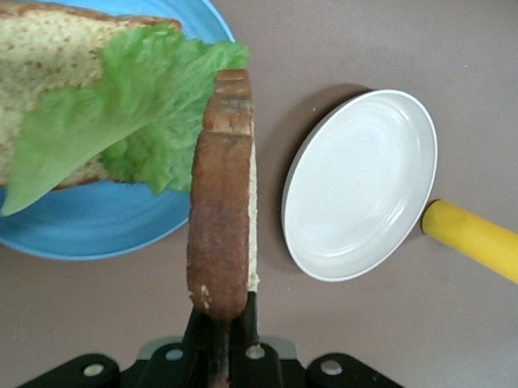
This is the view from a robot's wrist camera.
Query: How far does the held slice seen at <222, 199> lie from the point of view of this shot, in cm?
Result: Approx. 11 cm.
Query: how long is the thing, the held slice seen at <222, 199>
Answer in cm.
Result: Approx. 8 cm.
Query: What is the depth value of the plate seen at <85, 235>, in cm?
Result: Approx. 32 cm.
